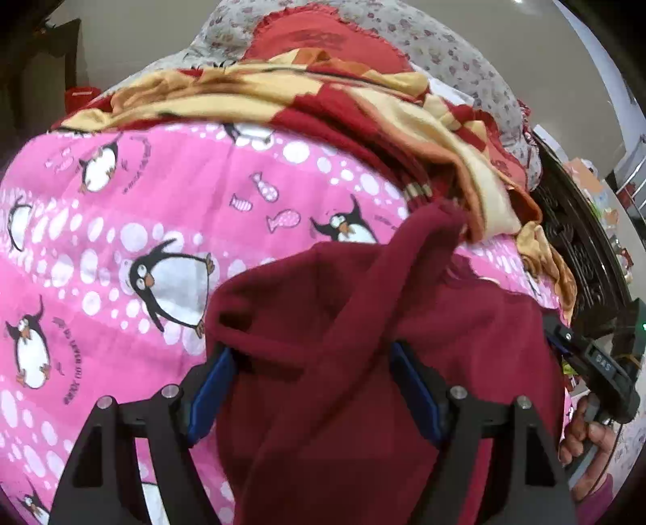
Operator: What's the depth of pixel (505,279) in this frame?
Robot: About 19.9 cm
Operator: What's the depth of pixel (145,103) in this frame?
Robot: About 17.9 cm
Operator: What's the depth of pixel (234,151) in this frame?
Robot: About 14.4 cm
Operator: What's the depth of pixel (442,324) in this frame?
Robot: About 12.2 cm
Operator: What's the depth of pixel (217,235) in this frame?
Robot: About 12.5 cm
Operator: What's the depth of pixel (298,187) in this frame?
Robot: About 15.2 cm
